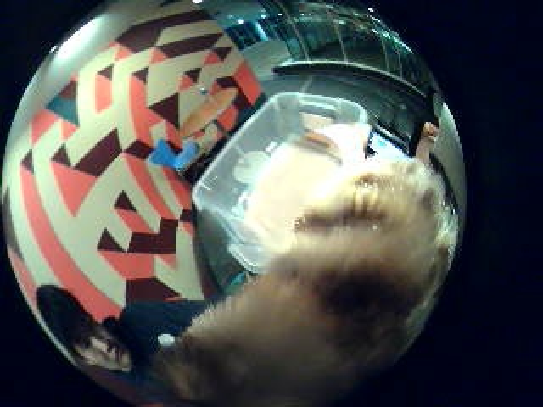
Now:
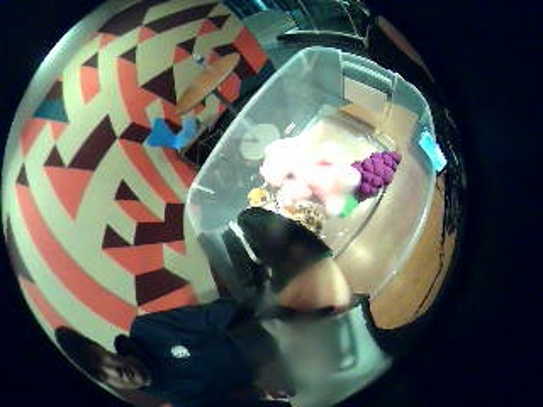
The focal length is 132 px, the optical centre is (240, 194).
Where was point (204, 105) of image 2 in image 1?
[204, 132]
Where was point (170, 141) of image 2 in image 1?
[170, 161]
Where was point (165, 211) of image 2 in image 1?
[160, 225]
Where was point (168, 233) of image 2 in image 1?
[161, 246]
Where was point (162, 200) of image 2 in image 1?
[158, 215]
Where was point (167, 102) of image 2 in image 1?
[171, 125]
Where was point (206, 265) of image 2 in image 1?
[195, 281]
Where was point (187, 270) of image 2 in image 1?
[177, 283]
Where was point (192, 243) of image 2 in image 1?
[183, 258]
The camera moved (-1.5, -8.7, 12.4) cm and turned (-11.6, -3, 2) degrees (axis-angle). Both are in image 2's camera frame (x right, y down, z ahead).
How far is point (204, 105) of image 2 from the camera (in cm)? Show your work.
In image 1: (204, 132)
Lens distortion: too large to triangulate
Depth by eye ~ 197.3 cm
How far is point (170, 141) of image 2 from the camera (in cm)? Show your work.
In image 1: (170, 161)
Lens distortion: too large to triangulate
Depth by eye ~ 146.3 cm
